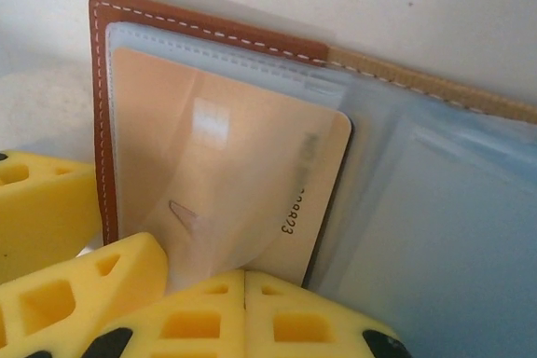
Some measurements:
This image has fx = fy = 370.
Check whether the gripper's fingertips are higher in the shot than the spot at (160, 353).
yes
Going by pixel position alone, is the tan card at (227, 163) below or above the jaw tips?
above
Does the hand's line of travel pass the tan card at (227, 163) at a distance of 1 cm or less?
no
